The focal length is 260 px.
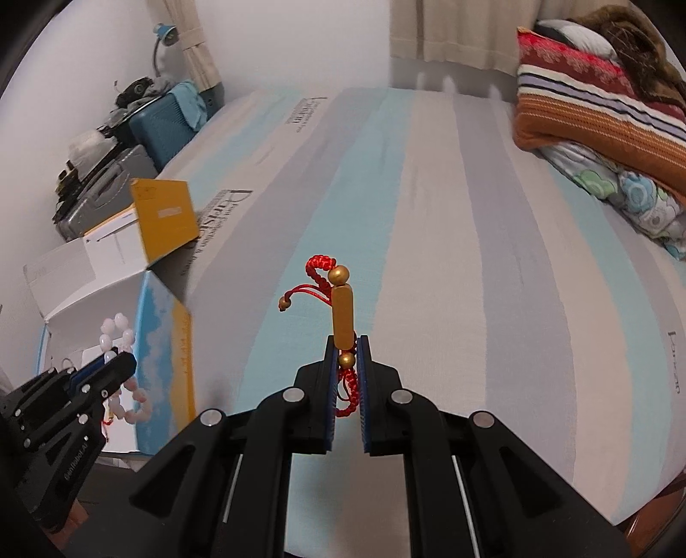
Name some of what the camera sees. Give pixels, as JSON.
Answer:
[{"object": "red cord bracelet", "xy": [341, 317]}]

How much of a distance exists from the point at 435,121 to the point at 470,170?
277 millimetres

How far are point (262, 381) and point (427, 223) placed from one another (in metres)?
0.359

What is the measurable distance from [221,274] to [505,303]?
0.443 meters

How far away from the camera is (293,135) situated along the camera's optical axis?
2.332 ft

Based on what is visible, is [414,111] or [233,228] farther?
[414,111]

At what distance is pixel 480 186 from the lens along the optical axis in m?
0.504

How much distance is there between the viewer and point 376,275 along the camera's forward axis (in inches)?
14.84

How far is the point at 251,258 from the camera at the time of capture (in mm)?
420

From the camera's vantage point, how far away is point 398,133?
0.651m

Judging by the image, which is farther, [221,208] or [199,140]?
[199,140]

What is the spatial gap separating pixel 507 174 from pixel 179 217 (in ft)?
2.364

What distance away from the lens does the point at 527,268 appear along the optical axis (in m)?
0.363

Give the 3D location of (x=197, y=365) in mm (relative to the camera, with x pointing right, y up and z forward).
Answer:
(-215, -119, 314)

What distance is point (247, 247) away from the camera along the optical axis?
0.436m

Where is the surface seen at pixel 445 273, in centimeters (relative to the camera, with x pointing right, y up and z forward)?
(14.0, 0.9, 37.0)

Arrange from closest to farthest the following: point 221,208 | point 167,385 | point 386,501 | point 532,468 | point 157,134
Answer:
1. point 532,468
2. point 386,501
3. point 167,385
4. point 221,208
5. point 157,134

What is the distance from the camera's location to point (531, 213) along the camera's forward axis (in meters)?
0.447
